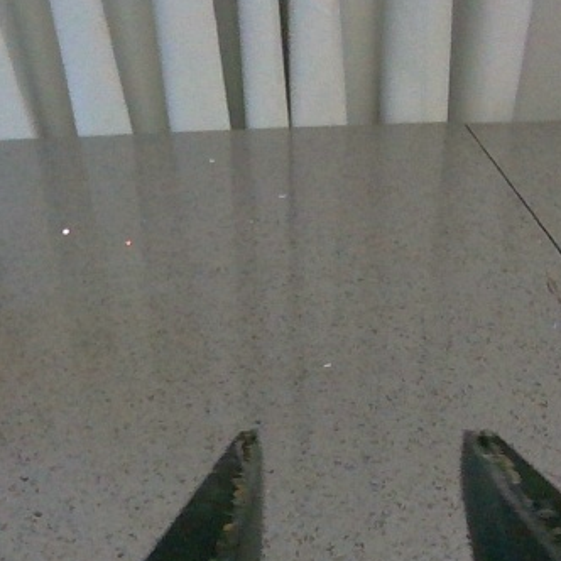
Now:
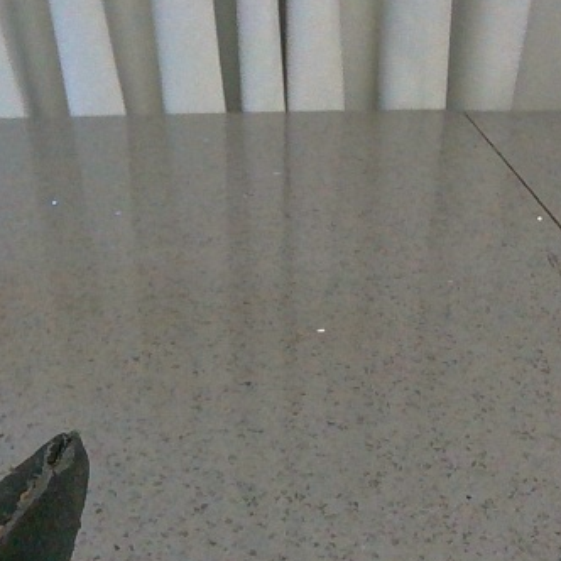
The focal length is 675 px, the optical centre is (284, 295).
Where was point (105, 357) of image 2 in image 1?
[121, 396]
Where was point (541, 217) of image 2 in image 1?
[541, 239]
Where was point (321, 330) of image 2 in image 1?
[328, 365]
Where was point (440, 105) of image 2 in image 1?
[441, 118]
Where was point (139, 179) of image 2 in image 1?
[147, 204]
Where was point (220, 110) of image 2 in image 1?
[225, 127]
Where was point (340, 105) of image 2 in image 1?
[343, 120]
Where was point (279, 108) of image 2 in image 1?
[283, 124]
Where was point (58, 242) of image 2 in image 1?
[71, 274]
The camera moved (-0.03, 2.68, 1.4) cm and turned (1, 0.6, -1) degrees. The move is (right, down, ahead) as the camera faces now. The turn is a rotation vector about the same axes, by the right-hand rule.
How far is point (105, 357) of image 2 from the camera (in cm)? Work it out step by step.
Same point in image 1: (121, 396)
Lens distortion: small
With the camera's turn undone = (121, 396) rotated by (-1, -0.6, 1) degrees = (111, 405)
Disparity in y = 405 - 357 = 48 px
Pixels from centre = 405 - 295 = 110 px
Depth = (focal length * move down - pixels from centre * move ahead) / disparity = (675 * 2.68 - 110 * 1.4) / 48 = (1809 - 154) / 48 = 1655 / 48 = 34.5 cm
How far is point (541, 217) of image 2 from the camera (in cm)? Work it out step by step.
Same point in image 1: (541, 239)
Lens distortion: small
With the camera's turn undone = (541, 239) rotated by (-1, -0.6, 1) degrees = (533, 255)
Disparity in y = 255 - 217 = 38 px
Pixels from centre = 255 - 295 = -40 px
Depth = (focal length * move down - pixels from centre * move ahead) / disparity = (675 * 2.68 - (-40) * 1.4) / 38 = (1809 - (-56)) / 38 = 1865 / 38 = 49.1 cm
